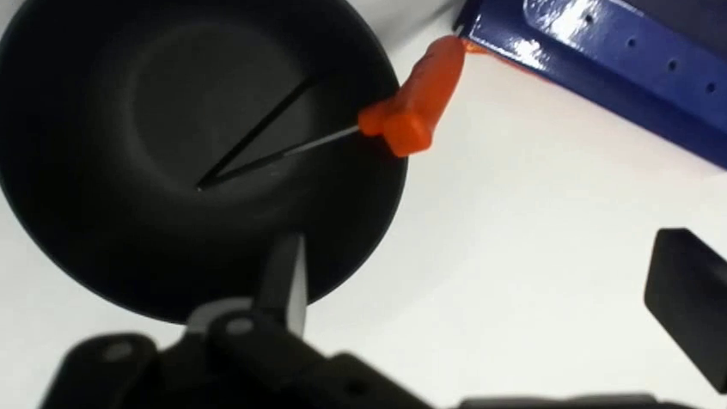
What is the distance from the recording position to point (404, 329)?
43.1cm

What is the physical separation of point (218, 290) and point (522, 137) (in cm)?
20.6

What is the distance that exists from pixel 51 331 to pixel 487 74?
1.066 ft

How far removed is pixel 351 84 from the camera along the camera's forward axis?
345mm

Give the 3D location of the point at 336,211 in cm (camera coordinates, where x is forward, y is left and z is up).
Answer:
(36.8, 1.6, -0.4)

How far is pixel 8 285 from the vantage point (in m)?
0.41

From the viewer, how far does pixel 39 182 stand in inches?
12.94

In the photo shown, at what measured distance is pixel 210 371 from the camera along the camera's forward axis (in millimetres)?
111

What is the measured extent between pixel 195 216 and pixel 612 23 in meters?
0.25

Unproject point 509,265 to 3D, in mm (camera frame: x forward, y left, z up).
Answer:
(419, -98, -41)

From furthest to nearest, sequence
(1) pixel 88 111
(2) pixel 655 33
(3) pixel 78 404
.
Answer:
1. (1) pixel 88 111
2. (2) pixel 655 33
3. (3) pixel 78 404

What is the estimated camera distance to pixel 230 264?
0.38m

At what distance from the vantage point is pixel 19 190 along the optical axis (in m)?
0.32

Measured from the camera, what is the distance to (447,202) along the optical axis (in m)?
0.41

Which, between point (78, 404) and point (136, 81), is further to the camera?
point (136, 81)

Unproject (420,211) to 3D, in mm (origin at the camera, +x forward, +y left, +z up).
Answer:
(406, -37, -5)

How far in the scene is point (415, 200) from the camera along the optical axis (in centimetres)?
40.3

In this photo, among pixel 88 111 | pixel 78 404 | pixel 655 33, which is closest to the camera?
pixel 78 404

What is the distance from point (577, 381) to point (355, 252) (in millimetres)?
215

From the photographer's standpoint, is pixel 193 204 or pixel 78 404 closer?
pixel 78 404

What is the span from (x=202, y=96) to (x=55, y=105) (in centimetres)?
7.7

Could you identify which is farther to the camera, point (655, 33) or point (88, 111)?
point (88, 111)

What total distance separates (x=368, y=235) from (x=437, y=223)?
7.8cm
